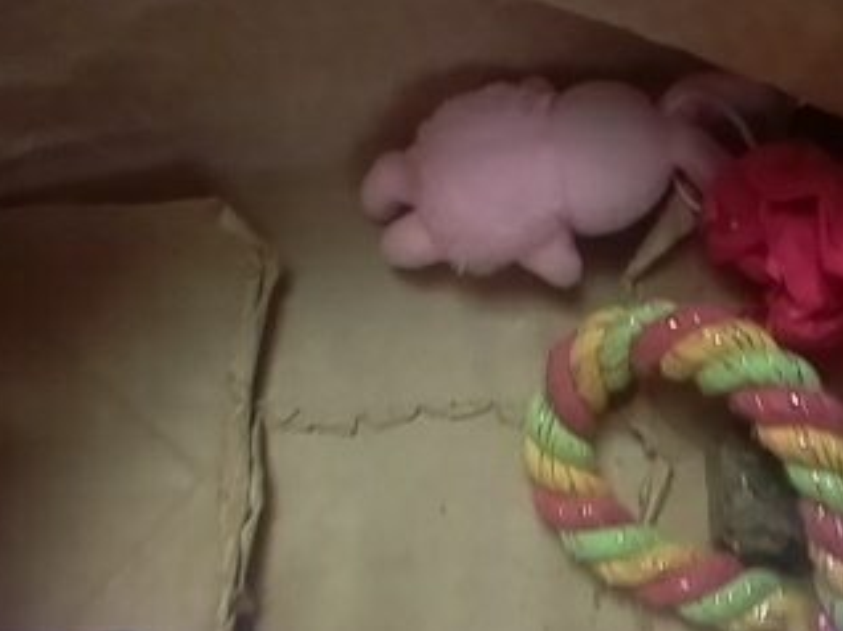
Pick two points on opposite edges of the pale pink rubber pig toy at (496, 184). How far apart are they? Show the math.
Physical span ≈ 9.0 cm
Opposite edges: (361, 188), (708, 178)
Apparent span = √((708 − 361)² + (188 − 178)²) = 347 px
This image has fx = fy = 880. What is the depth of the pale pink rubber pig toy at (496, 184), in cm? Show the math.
Depth = focal length × physical span ÷ apparent span = 880 × 9.0 ÷ 347 = 22.8 cm
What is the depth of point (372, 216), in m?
0.242
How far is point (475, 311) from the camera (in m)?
0.246
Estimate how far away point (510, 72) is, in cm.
22.4
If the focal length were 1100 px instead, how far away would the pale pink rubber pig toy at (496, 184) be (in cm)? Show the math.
Depth = focal length × physical span ÷ apparent span = 1100 × 9.0 ÷ 347 = 28.5 cm
